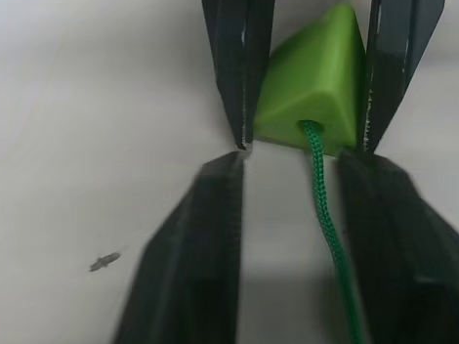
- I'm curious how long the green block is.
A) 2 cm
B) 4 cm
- B
